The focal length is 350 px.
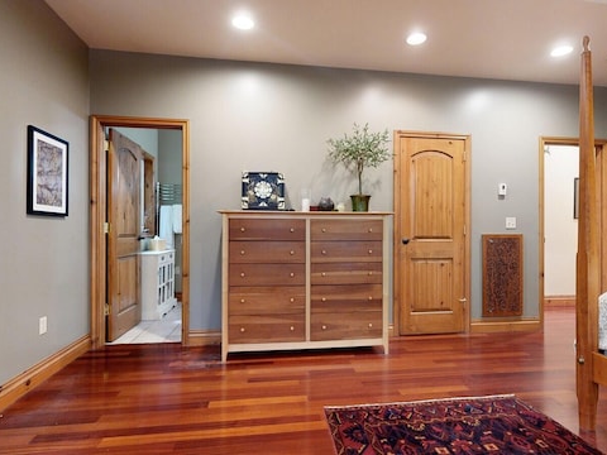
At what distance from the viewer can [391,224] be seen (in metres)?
3.48

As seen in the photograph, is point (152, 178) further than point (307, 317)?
Yes

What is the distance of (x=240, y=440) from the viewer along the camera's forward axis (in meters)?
1.77

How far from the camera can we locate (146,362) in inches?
113

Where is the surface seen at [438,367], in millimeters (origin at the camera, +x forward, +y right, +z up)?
(2703, 1048, -1085)

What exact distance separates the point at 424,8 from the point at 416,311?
2.64 meters

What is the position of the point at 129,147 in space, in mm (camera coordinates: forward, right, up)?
(3738, -1825, 844)

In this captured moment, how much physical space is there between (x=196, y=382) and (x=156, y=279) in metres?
2.01

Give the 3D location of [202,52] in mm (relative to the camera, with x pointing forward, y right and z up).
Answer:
(3183, -902, 1576)

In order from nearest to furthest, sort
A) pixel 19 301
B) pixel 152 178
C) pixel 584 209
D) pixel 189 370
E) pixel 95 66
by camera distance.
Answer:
1. pixel 584 209
2. pixel 19 301
3. pixel 189 370
4. pixel 95 66
5. pixel 152 178

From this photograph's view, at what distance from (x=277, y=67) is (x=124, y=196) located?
1988mm

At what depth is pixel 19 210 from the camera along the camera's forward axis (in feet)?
7.45

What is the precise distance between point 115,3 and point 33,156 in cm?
121

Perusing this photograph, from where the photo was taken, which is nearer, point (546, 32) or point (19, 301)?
point (19, 301)

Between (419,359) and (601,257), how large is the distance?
103 inches

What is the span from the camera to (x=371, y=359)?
2.88 meters

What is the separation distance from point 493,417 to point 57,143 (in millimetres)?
3452

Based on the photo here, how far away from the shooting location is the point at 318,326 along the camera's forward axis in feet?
9.60

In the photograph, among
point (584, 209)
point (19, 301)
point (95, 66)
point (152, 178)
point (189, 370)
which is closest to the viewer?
point (584, 209)

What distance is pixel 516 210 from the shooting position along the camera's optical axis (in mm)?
3665

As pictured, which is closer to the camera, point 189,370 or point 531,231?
point 189,370

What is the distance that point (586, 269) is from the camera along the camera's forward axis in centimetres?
176

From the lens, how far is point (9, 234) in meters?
2.19
